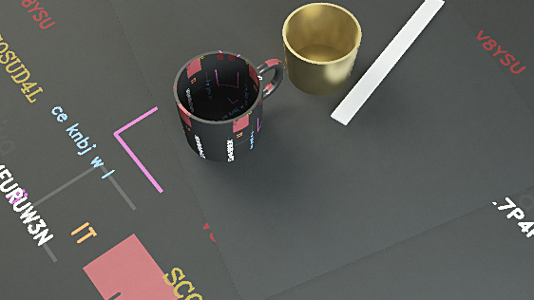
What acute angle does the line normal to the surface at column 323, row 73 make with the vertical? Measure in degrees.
85°
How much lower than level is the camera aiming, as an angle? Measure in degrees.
59°
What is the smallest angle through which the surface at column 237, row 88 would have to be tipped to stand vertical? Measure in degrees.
3°
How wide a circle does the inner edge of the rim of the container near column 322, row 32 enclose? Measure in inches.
3.0 in
